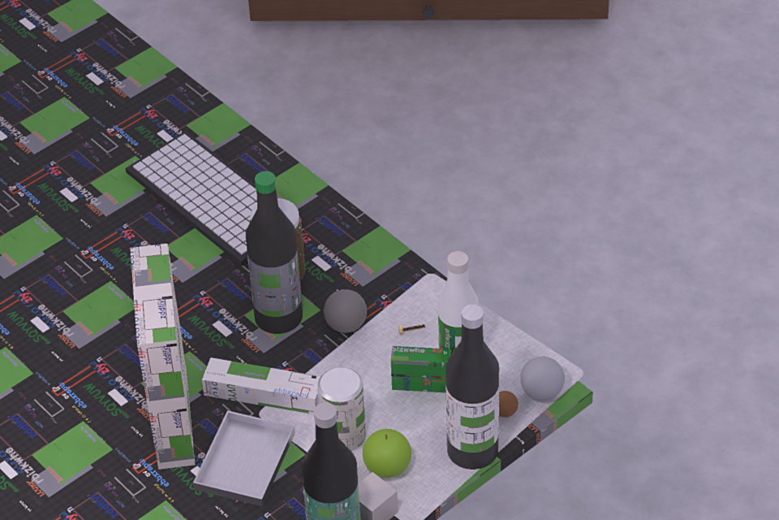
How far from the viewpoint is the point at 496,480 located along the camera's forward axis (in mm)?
4146

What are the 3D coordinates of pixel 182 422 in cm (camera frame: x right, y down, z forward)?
(-29.8, 23.5, 315.0)

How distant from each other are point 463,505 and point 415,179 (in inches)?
34.68

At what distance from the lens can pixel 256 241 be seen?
326.2 centimetres

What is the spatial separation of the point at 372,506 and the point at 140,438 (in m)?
0.392

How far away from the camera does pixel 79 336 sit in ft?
11.171

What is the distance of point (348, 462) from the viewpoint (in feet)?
9.703

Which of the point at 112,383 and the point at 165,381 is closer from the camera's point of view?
the point at 165,381

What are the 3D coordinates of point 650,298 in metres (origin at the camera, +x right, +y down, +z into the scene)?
(0.532, 0.079, 4.455)

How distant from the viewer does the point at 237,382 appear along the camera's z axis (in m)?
3.280

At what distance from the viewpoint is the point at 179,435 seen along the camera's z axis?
3169 millimetres

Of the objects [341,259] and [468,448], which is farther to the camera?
[341,259]

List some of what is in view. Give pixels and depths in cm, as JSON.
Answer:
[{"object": "bottle", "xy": [329, 472], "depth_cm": 294.5}]

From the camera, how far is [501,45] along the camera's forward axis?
16.431ft

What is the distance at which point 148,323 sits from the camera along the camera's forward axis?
304.3 centimetres

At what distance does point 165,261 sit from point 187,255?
39.4 cm

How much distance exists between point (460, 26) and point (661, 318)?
3.267ft

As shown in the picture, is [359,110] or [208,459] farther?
[359,110]
